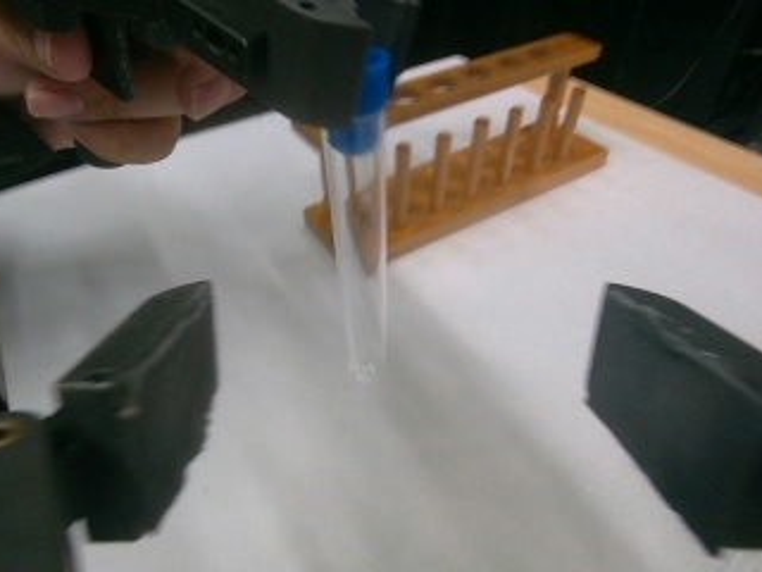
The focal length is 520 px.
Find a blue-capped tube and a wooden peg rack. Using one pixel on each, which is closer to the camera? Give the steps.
Blue-capped tube: pixel (353, 141), depth ≈ 11.4 cm
Wooden peg rack: pixel (477, 179), depth ≈ 35.7 cm
Compare the depths: 11.4 < 35.7
Answer: blue-capped tube
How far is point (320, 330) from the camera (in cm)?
30.6
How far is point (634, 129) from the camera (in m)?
0.50
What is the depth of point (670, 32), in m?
1.26
